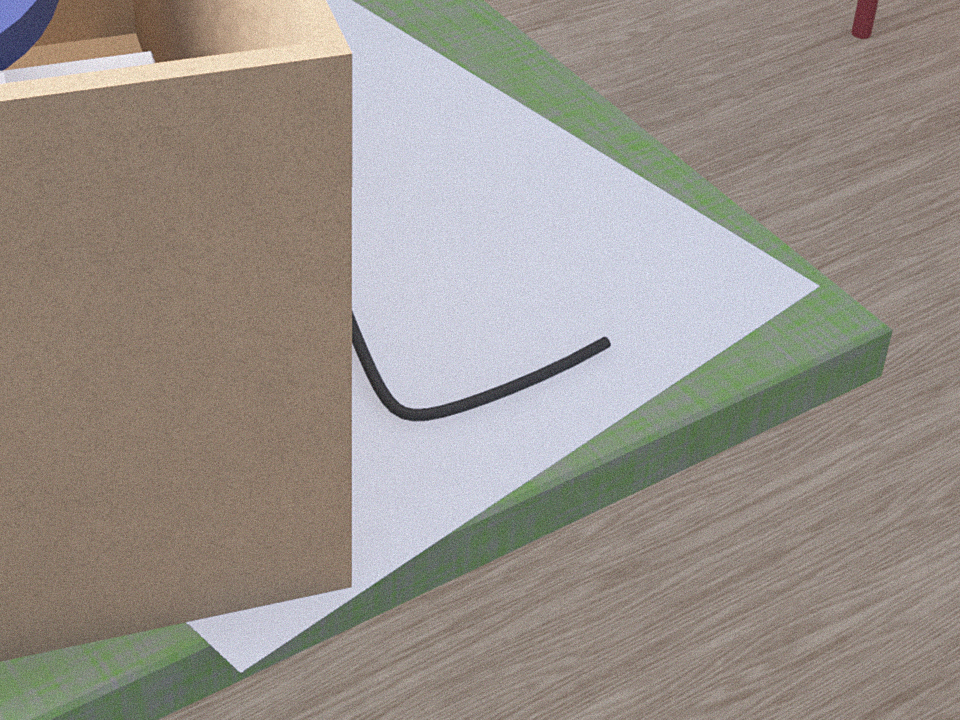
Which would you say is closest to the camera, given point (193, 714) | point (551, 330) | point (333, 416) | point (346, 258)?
point (346, 258)

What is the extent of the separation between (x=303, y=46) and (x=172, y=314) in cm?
9.3

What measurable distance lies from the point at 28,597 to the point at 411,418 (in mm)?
172

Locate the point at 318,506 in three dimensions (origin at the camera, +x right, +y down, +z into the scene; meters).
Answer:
(-0.054, 0.049, 0.639)

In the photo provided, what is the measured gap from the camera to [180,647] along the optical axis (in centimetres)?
64.8

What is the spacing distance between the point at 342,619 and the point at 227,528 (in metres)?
0.075

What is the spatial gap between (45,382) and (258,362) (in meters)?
0.065

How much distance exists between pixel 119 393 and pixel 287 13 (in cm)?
12.5

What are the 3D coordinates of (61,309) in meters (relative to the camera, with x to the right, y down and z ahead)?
(-0.121, -0.015, 0.551)

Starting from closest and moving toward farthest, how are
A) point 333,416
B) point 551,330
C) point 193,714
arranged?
point 333,416 < point 551,330 < point 193,714

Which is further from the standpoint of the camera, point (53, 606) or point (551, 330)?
point (551, 330)

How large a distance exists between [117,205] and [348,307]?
8.4cm

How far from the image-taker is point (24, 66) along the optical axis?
90.2 cm

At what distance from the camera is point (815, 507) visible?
194.7cm

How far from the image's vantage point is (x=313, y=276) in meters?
0.573

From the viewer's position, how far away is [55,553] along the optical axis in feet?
2.016

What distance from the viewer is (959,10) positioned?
106.29 inches

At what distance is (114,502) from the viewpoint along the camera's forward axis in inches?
23.93

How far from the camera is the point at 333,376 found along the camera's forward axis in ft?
1.976

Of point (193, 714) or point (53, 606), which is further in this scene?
point (193, 714)

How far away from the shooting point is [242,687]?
1.741 m

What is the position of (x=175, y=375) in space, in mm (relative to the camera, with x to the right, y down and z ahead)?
(-93, 5, 581)
